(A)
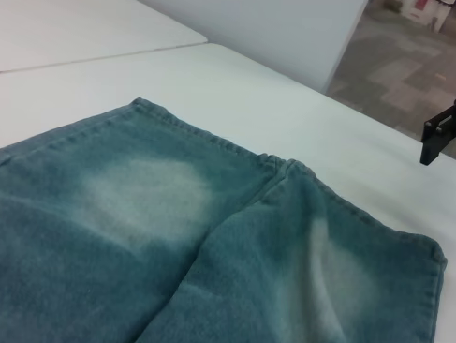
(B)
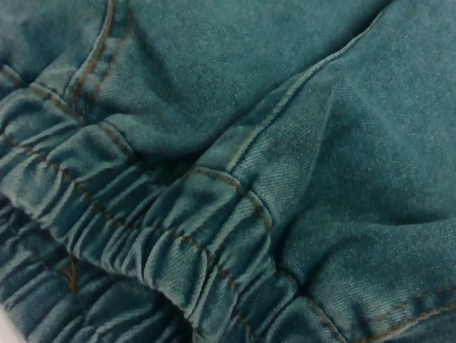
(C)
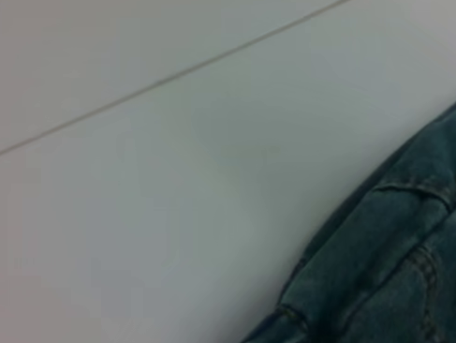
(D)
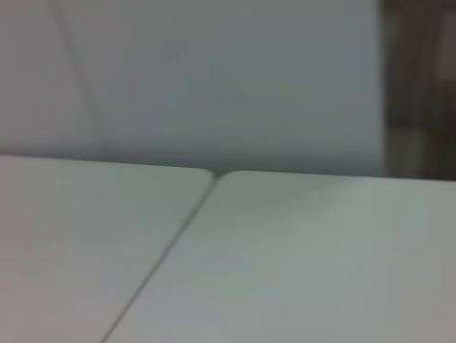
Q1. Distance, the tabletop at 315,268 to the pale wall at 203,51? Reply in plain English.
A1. The 3D distance between the tabletop at 315,268 and the pale wall at 203,51 comes to 287 mm.

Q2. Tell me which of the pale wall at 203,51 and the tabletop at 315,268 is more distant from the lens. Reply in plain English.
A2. Seen from the camera, of the pale wall at 203,51 and the tabletop at 315,268 the further one is the pale wall.

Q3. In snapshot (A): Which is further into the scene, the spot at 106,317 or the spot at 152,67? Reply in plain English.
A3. Of the two, the spot at 106,317 and the spot at 152,67, the farther is the spot at 152,67.

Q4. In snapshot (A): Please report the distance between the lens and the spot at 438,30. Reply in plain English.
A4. The depth of the spot at 438,30 is 5325 mm.

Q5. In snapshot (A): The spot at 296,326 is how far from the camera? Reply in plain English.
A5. The camera sees the spot at 296,326 at a depth of 367 mm.

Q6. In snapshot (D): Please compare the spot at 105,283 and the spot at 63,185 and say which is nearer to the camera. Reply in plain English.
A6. For the spot at 105,283 versus the spot at 63,185, closer to the camera is the spot at 105,283.

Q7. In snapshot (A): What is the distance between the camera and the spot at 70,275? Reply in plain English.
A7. In camera coordinates, the spot at 70,275 has a depth of 341 mm.

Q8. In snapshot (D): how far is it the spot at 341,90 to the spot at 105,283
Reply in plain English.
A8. distance from the spot at 341,90 to the spot at 105,283 is roughly 332 mm

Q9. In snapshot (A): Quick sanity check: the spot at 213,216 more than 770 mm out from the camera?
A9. nope

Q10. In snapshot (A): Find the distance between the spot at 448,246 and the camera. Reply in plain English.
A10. Measured from the camera, the spot at 448,246 is 572 mm away.

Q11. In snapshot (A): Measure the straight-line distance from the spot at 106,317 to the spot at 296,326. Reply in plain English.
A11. The spot at 296,326 lies at a distance from the spot at 106,317 of about 123 mm.

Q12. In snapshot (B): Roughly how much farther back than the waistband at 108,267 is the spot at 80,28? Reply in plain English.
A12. The spot at 80,28 sits deeper in the scene than the waistband at 108,267, by 32 mm.

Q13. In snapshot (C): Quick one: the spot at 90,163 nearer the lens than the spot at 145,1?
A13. yep

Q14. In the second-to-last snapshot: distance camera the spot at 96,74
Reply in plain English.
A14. In camera coordinates, the spot at 96,74 has a depth of 361 mm.

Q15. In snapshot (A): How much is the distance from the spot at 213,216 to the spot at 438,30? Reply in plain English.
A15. distance from the spot at 213,216 to the spot at 438,30 is roughly 5396 mm

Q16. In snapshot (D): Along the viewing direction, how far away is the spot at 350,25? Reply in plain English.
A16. The spot at 350,25 lies at roughly 602 mm from the camera.

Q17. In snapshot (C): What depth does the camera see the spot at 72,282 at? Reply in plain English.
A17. The depth of the spot at 72,282 is 268 mm.

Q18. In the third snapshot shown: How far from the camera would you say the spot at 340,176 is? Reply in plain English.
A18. The spot at 340,176 has a depth from the camera of 305 mm.

